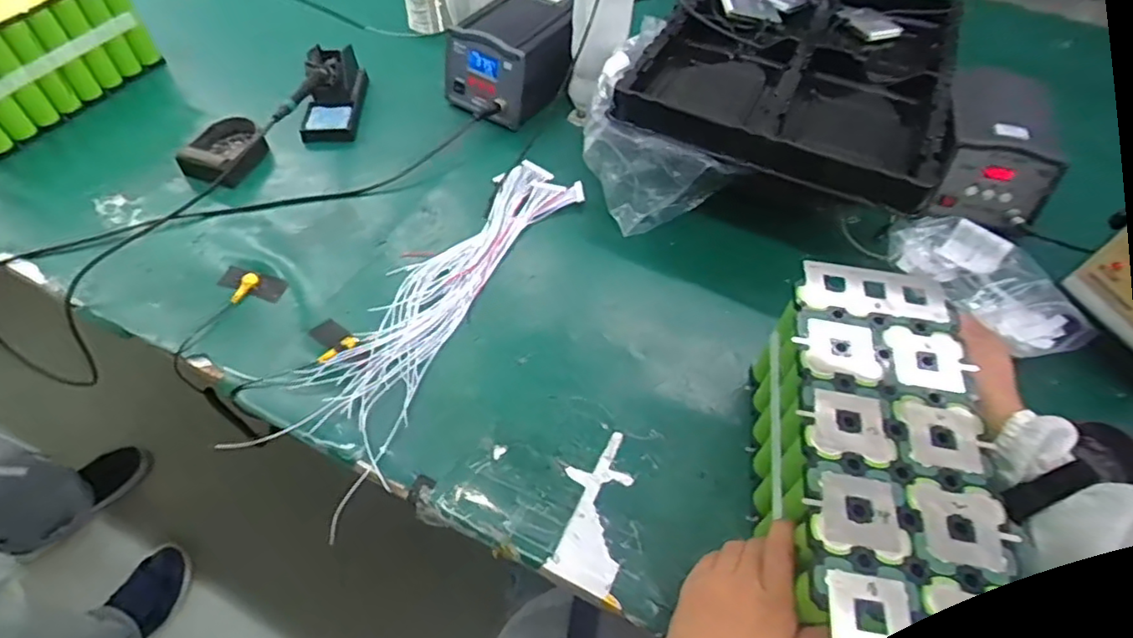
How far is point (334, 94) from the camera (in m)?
0.855
